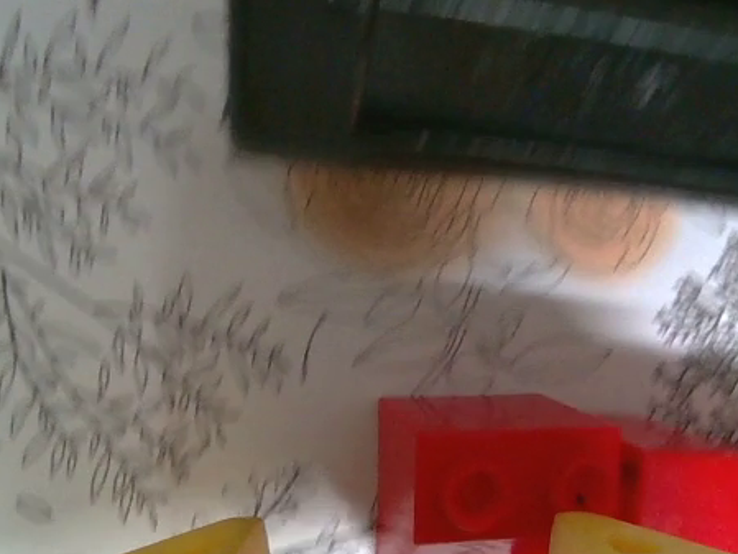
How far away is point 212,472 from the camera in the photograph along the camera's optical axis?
11.1 centimetres

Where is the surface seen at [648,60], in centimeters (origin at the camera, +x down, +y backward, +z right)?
(-2.6, -7.6, 3.3)

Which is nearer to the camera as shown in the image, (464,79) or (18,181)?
(464,79)

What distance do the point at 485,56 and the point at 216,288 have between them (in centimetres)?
6.1

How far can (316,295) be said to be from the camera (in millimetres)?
114

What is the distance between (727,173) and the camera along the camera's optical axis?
0.294ft

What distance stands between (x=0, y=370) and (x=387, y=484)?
0.216 ft

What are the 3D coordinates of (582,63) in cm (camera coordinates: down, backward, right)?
(-2.5, -7.5, 2.5)

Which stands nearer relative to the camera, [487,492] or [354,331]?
[487,492]

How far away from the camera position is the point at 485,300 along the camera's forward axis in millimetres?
119

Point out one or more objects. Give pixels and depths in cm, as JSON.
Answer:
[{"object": "red lego", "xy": [500, 490], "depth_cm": 9.2}]

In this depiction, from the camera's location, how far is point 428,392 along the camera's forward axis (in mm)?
117

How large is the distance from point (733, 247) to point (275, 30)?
0.106m

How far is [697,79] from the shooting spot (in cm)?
7.8

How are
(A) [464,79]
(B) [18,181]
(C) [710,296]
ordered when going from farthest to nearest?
(C) [710,296] → (B) [18,181] → (A) [464,79]

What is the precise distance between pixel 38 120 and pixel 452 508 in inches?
3.51

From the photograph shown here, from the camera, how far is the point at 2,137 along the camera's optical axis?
10.6cm

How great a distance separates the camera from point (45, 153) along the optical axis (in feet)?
0.349
